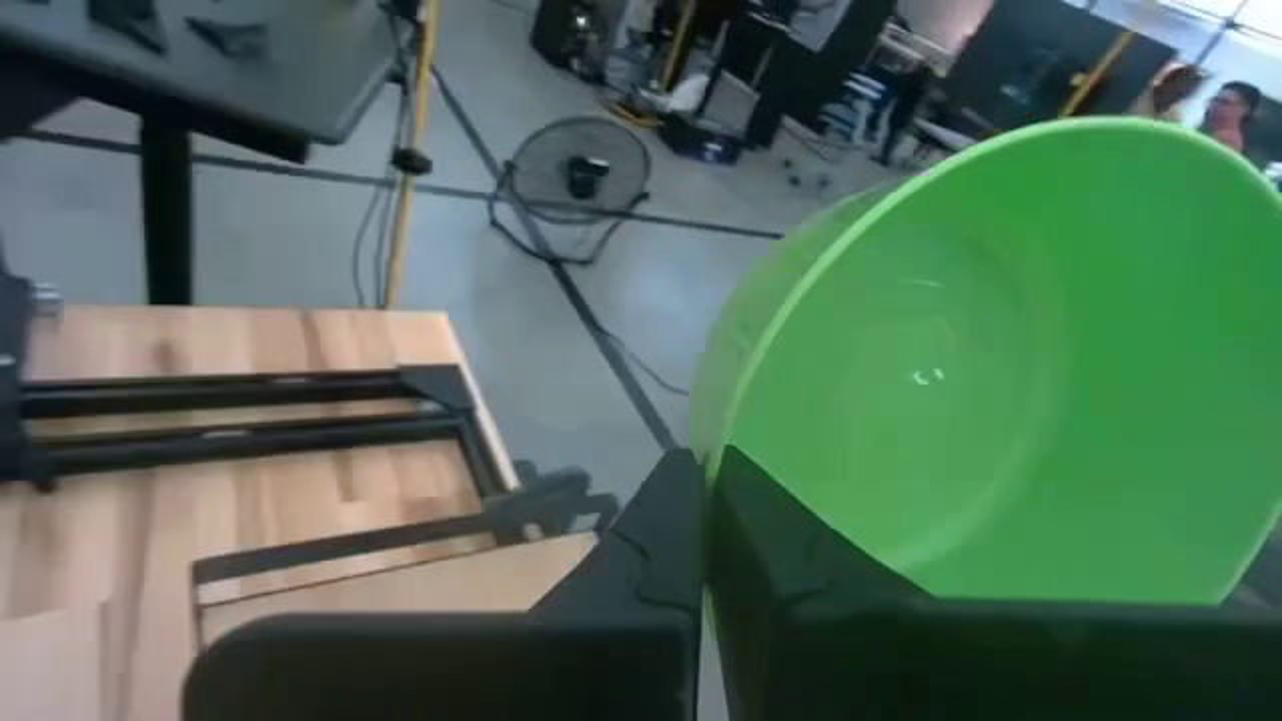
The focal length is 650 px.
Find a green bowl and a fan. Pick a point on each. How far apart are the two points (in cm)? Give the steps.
Green bowl: at (990, 371), depth ≈ 15.7 cm
Fan: at (575, 171), depth ≈ 251.8 cm
Difference in the image plane ≈ 81.8 cm
Depth difference = 251.8 - 15.7 = 236.1 cm
Distance = sqrt(difference in the image plane^2 + depth difference^2) = sqrt(81.8^2 + 236.1^2) = 249.9 cm
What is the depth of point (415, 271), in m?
2.215
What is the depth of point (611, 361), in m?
2.256
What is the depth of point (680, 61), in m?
4.528
